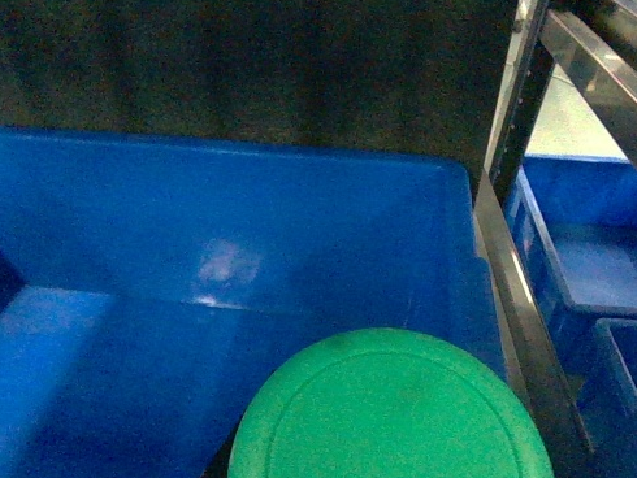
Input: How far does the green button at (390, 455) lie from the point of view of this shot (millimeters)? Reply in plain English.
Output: The depth of the green button at (390, 455) is 65 mm.
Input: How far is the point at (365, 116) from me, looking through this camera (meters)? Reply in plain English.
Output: Seen from the camera, the point at (365, 116) lies at a depth of 0.376 m.
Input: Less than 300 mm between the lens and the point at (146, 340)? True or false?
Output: False.
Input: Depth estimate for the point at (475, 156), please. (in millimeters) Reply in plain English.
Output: The camera sees the point at (475, 156) at a depth of 381 mm.
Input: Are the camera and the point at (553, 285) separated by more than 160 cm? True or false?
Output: False.
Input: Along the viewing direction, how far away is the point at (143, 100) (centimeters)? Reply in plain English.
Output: Looking through the camera, the point at (143, 100) is about 39.6 cm away.
